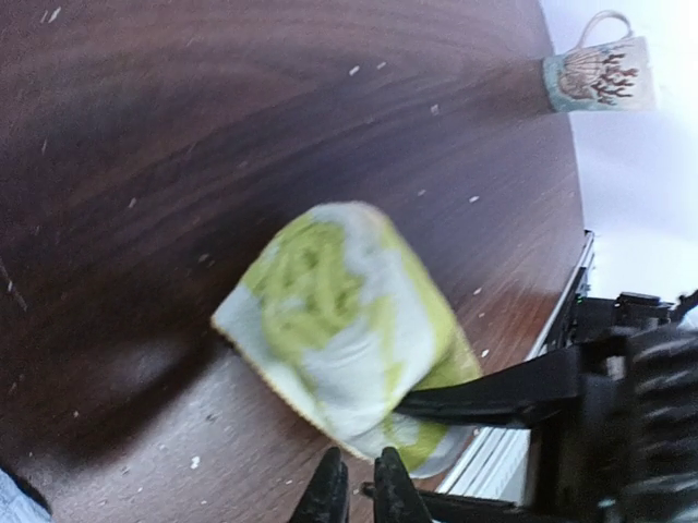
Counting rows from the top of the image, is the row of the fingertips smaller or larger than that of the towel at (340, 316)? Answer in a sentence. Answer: The row number is larger for the fingertips.
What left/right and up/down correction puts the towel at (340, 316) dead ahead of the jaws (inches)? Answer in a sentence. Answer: 0.2 inches to the left and 1.4 inches up should do it.
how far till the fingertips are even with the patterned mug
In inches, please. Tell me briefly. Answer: About 12.2 inches along the axis.
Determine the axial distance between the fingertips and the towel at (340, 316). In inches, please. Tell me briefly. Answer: Looks like 0.9 inches.
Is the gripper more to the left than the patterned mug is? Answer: yep
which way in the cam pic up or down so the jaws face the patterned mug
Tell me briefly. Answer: Up.
